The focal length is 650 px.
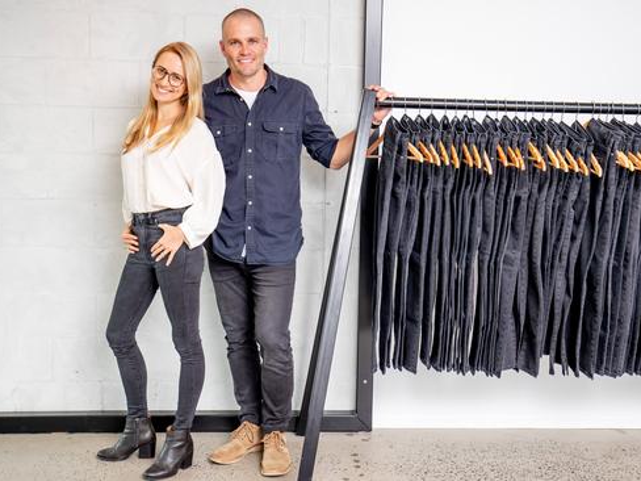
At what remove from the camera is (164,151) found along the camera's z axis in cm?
222

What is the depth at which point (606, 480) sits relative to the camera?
244cm

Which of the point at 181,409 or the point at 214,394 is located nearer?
the point at 181,409

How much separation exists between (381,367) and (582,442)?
104 cm

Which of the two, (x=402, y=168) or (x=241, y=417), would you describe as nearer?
(x=402, y=168)

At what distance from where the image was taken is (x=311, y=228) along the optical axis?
2771 millimetres

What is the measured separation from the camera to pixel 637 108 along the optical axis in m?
2.26

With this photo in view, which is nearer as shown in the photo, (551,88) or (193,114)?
(193,114)

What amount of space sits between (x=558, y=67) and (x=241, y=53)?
1.37 metres

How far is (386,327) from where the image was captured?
2.37 m

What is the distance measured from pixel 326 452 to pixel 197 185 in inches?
47.2

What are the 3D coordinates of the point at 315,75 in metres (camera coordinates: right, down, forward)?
(-0.02, -0.68, 2.70)

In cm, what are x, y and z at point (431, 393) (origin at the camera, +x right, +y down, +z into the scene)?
(49, 68, 289)

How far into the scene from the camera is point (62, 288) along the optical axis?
9.11 ft

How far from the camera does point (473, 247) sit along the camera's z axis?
227 centimetres

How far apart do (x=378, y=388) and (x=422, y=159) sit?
3.78ft

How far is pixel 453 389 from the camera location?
2.90 meters

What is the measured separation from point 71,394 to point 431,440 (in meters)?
1.55

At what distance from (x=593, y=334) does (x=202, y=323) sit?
1553 mm

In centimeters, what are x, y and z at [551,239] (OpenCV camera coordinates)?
(80, 0, 226)

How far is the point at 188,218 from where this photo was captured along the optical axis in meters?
2.24
